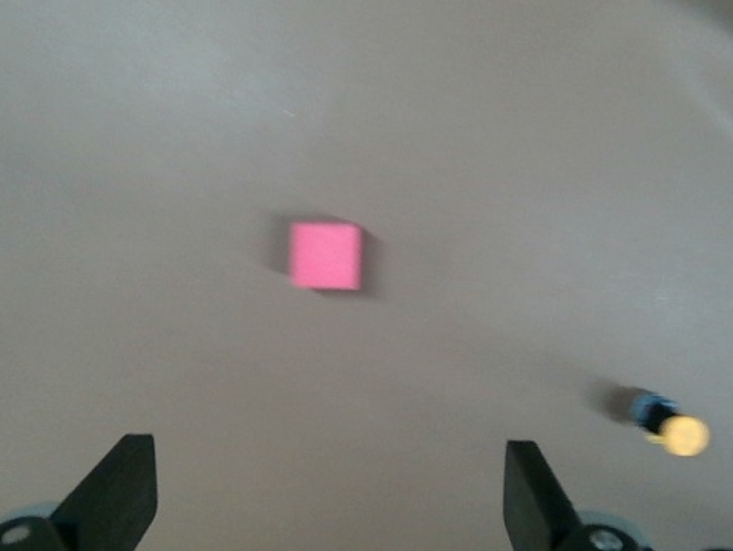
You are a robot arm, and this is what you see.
The camera sees point column 526, row 102 at a depth of 59.6 centimetres.
Point column 86, row 452 has a depth from the camera of 64.8 centimetres.
From the lens, point column 436, row 267 is about 61.9 centimetres away.
In this image, the depth of point column 11, row 183 is roughly 61.4 centimetres.
Measured point to point, point column 11, row 183 and point column 86, row 452 are 29.7 centimetres apart.
The camera depth at point column 244, row 432 is 64.3 centimetres.
As far as I can tell, point column 617, row 421 is 63.7 centimetres from the camera.
